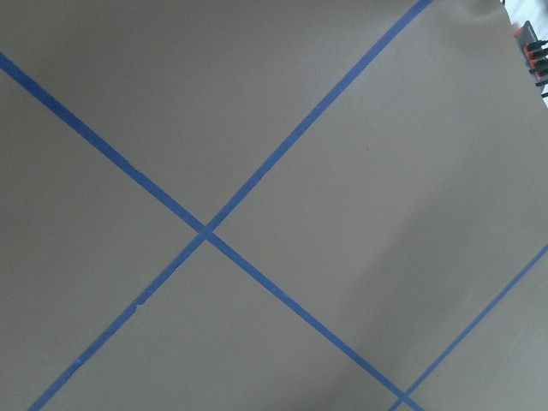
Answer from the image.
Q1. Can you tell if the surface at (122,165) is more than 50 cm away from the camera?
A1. no

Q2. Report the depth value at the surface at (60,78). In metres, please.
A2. ~0.332 m

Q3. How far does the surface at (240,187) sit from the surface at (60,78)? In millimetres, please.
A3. ~184 mm

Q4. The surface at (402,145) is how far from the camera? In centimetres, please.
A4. ~45.2 cm

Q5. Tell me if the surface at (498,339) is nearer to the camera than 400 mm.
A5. no

